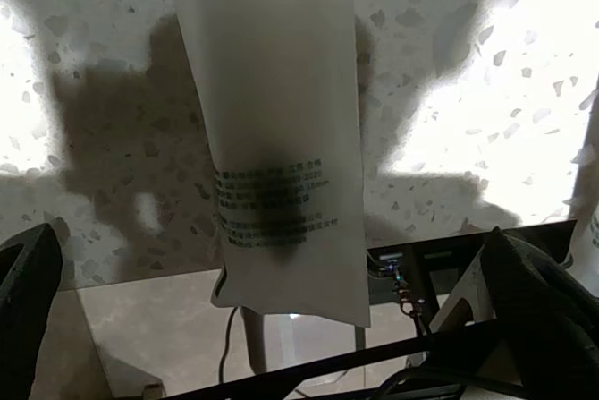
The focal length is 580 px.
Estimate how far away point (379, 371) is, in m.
0.290
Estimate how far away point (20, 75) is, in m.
0.115
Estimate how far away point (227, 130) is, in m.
0.109
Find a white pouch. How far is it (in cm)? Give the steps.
Position in the image: (263, 1)
Endpoints: (209, 141), (358, 133)
Span in pixels = sqrt((358 - 209)^2 + (141 - 133)^2) = 149 px
Real span ≈ 2.9 cm
Distance from the camera = focal length * real span / span in pixels = 580 * 2.9 / 149 = 11.3 cm
